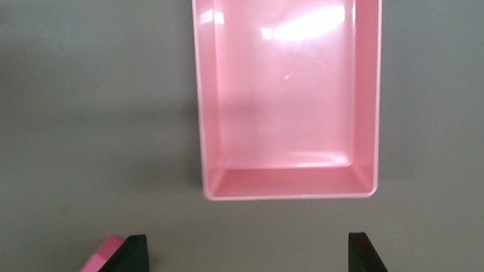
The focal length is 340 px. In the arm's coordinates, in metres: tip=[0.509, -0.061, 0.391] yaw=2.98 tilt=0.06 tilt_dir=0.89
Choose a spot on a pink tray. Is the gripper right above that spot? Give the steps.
Pink tray: at (286, 186)
Spot straight below the gripper: (268, 110)
Gap right in the image ≈ 0.027 m
Gap up in the image ≈ -0.105 m
Image right, in the arm's axes = (cos(yaw), sin(yaw)) = (cos(2.98), sin(2.98)) = (-0.987, 0.161)
Image up, in the arm's axes = (-sin(yaw), cos(yaw)) = (-0.161, -0.987)
Move = gap right × image right + gap up × image up = 0.027 × (-0.987, 0.161) + (-0.105) × (-0.161, -0.987) = (-0.010, 0.108) m
Goal = tip + move = (0.509, -0.061) + (-0.010, 0.108) = (0.499, 0.047) m
Length of the move = √((-0.010)² + 0.108²) = 0.108 m
Lined up (within 0.02 m)? 0.108 ≥ 0.02, so no
